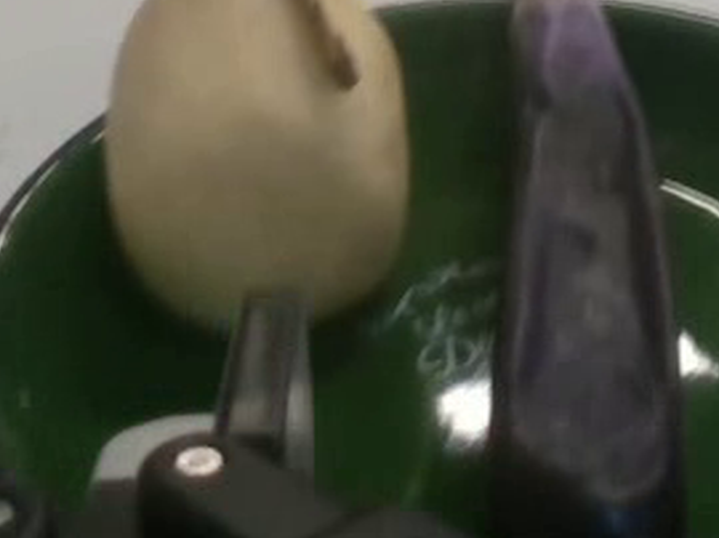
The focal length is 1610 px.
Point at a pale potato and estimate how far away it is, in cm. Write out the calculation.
Position in the image: (256, 131)
Endpoints: (107, 123), (406, 123)
Apparent size = 406 − 107 = 299 px
True size ≈ 6.4 cm
Depth = focal length × true size ÷ apparent size = 1610 × 6.4 ÷ 299 = 34.5 cm
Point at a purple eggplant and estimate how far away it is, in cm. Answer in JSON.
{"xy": [584, 257], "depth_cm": 32.4}
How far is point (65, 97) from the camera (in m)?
0.47
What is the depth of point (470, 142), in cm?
42.1
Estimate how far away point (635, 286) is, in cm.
31.5
